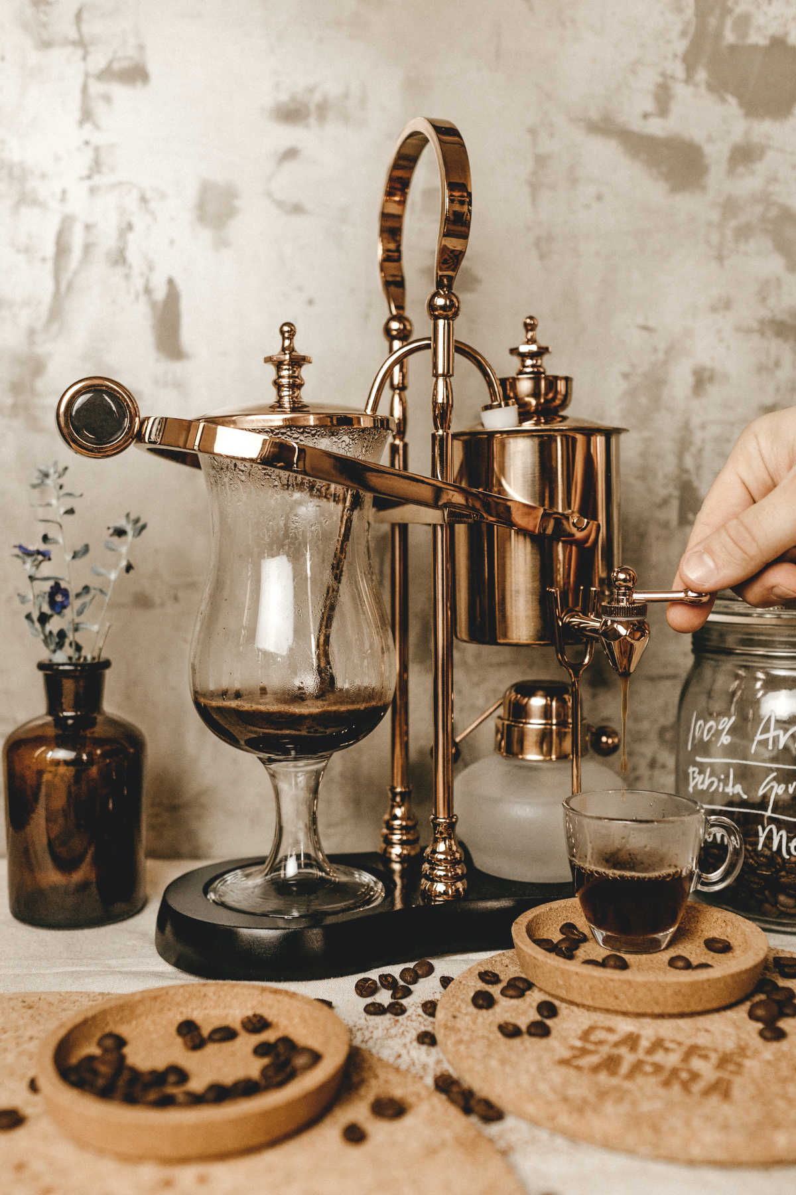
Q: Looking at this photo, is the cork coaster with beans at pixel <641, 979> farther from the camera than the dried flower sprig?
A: no
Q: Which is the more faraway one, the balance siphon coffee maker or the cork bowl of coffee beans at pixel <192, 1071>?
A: the balance siphon coffee maker
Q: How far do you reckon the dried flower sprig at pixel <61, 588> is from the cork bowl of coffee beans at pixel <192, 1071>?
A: approximately 9.9 inches
